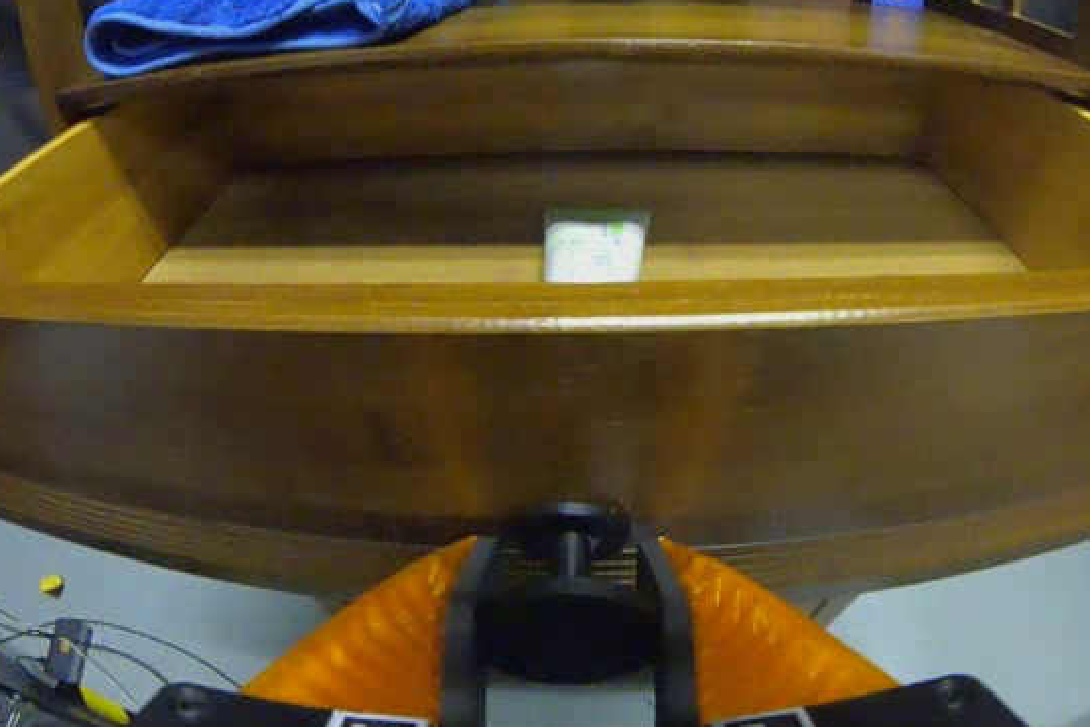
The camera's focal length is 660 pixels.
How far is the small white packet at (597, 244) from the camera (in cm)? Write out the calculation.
True size: about 5.1 cm
Edge pixels: (540, 244), (646, 244)
Size in the image = 646 - 540 = 106 px
Distance from the camera = focal length * true size / size in the image = 660 * 5.1 / 106 = 31.8 cm
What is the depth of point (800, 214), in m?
0.355
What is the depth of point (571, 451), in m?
0.126
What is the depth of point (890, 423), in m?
0.121
